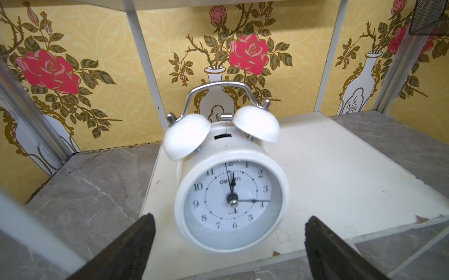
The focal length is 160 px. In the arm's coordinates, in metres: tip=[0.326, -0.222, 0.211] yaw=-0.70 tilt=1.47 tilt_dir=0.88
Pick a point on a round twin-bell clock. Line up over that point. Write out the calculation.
Round twin-bell clock: pixel (231, 200)
Where the gripper would land: (227, 246)
Error right in the picture ~ 0.004 m
Error up in the picture ~ 0.011 m
Picture right, in the arm's axes = (cos(yaw), sin(yaw)) = (cos(-0.70), sin(-0.70)) = (0.765, -0.644)
Picture up, in the arm's axes = (-sin(yaw), cos(yaw)) = (0.644, 0.765)
Move = error right * picture right + error up * picture up = 0.004 * (0.765, -0.644) + 0.011 * (0.644, 0.765) = (0.010, 0.006) m
Target = tip + move = (0.326, -0.222) + (0.010, 0.006) = (0.336, -0.216) m
Distance to move = sqrt(0.010**2 + 0.006**2) = 0.012 m
Lined up already (within 0.02 m)? 0.012 < 0.02, so yes
